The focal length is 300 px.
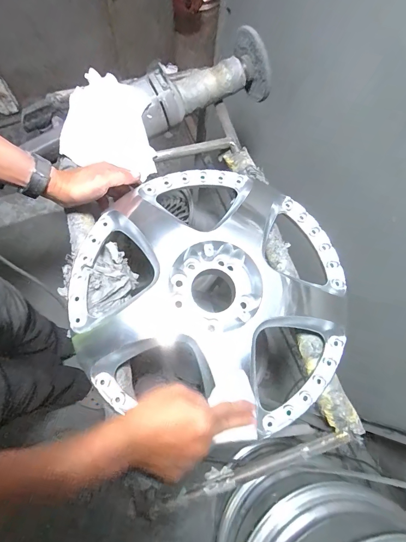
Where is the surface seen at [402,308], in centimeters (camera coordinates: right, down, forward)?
(48.9, 9.3, 74.2)

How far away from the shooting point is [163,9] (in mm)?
1188

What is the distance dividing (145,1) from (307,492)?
171.4cm

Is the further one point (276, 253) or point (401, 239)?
point (401, 239)

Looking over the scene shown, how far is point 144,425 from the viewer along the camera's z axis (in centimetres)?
31.3

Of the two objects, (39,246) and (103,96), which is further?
(39,246)

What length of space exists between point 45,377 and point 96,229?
25.01 inches

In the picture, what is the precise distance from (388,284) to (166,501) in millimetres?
668

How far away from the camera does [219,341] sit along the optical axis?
625 millimetres

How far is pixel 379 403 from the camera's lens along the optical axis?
78.6 centimetres

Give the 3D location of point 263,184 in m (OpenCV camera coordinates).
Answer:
(0.112, -0.158, 0.555)

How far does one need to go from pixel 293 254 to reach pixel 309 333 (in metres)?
0.14

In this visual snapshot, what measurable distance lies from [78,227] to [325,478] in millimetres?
831

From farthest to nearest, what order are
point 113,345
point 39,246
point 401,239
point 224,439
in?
point 39,246 → point 401,239 → point 113,345 → point 224,439

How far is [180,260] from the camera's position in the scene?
0.49 metres

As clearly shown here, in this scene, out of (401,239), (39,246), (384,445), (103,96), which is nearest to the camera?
(103,96)

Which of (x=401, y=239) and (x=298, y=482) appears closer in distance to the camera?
(x=401, y=239)

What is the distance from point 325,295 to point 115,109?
0.69 metres

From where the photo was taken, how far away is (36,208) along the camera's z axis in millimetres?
1248

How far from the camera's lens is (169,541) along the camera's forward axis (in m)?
0.99

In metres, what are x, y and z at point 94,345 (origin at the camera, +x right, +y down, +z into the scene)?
(-0.153, 0.105, 0.428)

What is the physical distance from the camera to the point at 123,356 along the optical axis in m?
0.42

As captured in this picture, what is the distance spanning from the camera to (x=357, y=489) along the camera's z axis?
0.71m
